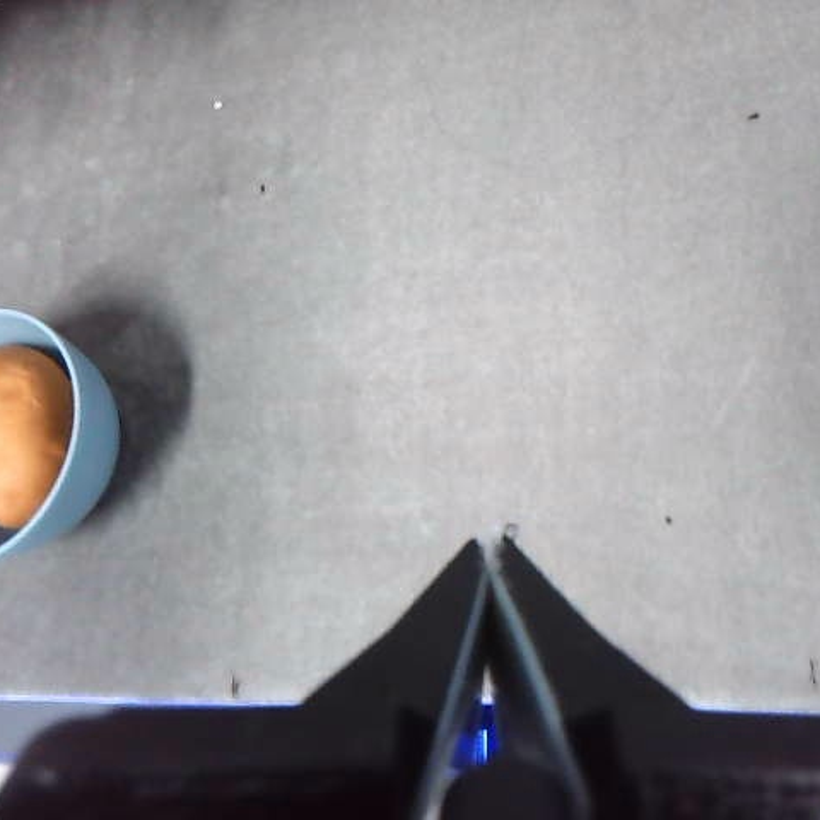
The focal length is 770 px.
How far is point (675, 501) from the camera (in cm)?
32.4
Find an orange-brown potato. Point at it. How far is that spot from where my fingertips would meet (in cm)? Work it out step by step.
Where the fingertips would meet: pixel (494, 556), depth ≈ 13.4 cm
Orange-brown potato: pixel (5, 409), depth ≈ 34.9 cm
Ahead = object depth - fingertip depth = 34.9 - 13.4 = 21.5 cm
Right of the fingertips ≈ -22.1 cm
Down from the fingertips ≈ -2.5 cm
Distance = √(ahead² + right² + down²) = √(21.5² + (-22.1)² + (-2.5)²) = 30.9 cm
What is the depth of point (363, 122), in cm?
40.4
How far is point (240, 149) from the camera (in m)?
0.420
